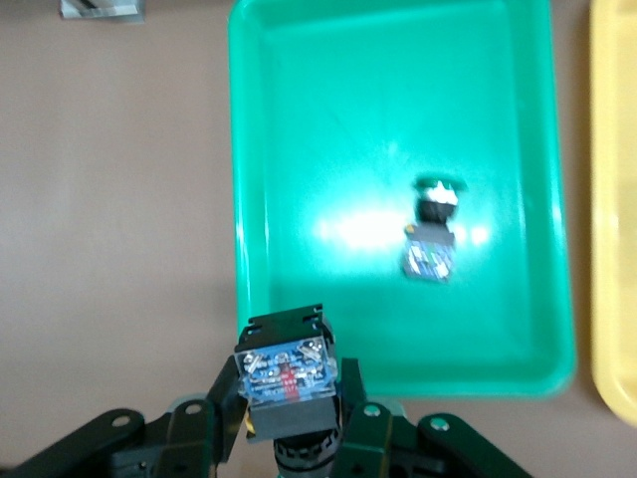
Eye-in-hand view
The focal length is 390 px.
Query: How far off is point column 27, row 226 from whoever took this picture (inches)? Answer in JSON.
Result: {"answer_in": 14.5}
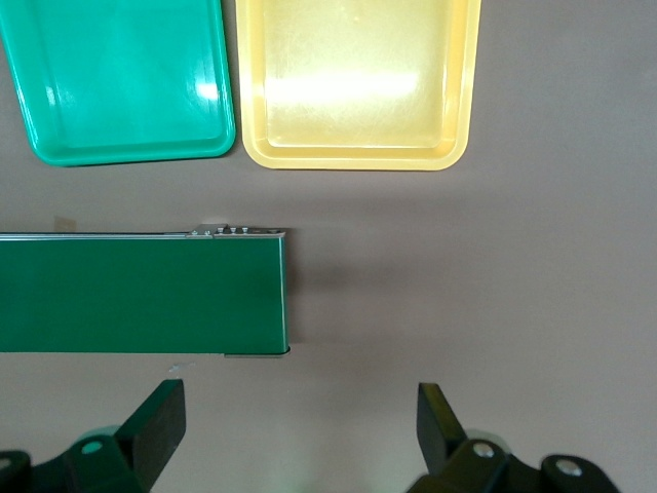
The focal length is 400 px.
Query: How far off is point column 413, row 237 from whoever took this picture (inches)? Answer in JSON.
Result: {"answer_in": 20.6}
